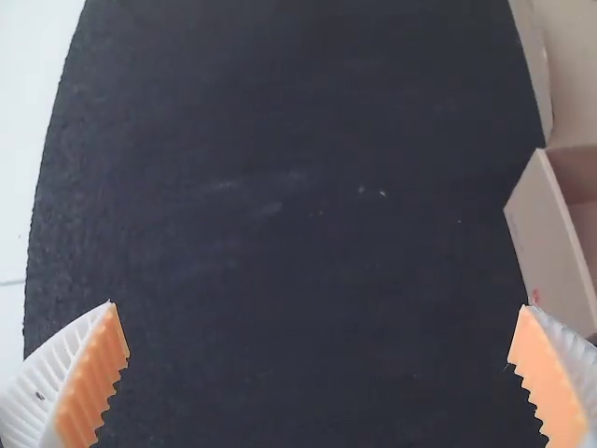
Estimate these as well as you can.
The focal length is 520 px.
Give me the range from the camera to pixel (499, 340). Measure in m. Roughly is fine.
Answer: 0.34 meters from the camera.
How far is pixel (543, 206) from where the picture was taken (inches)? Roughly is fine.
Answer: Estimated at 12 inches.
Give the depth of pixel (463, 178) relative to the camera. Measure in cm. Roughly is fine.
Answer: I'd say 40 centimeters.
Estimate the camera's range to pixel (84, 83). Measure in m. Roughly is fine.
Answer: About 0.46 meters from the camera.
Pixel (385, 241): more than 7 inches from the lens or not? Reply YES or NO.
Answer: YES
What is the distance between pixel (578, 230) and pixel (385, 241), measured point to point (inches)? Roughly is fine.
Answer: It comes to 6 inches.
